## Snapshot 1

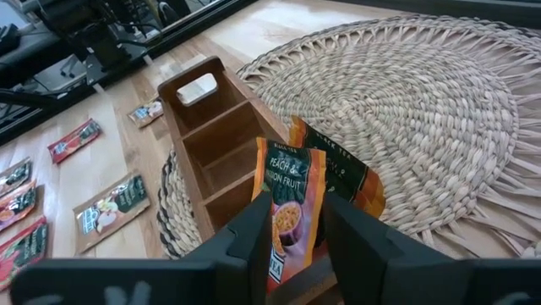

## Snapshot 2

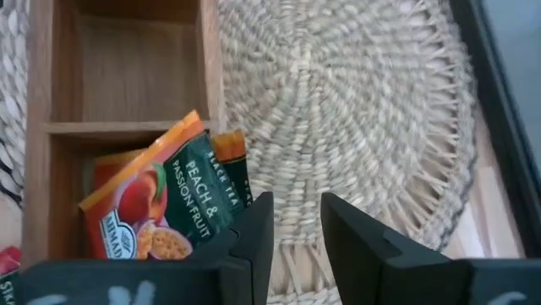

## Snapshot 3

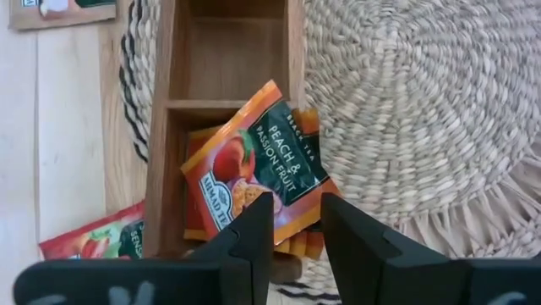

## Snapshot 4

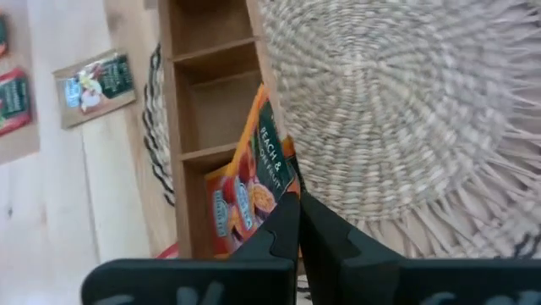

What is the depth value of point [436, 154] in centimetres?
21.0cm
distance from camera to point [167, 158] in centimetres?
23.6cm
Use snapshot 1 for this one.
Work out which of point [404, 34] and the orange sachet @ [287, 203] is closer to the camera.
The orange sachet @ [287, 203]
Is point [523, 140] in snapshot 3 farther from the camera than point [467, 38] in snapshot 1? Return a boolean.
False
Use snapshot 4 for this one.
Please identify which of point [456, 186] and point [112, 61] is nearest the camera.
Point [456, 186]
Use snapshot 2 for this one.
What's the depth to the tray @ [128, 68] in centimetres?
16.0cm
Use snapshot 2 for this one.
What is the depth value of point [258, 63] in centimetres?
19.6cm
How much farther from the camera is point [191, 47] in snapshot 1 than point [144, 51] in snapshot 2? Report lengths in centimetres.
36.6cm
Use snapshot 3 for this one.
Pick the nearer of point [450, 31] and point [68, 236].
Point [68, 236]
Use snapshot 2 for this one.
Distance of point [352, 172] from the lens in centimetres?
20.4cm
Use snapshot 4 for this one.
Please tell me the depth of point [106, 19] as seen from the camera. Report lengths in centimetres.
29.2cm
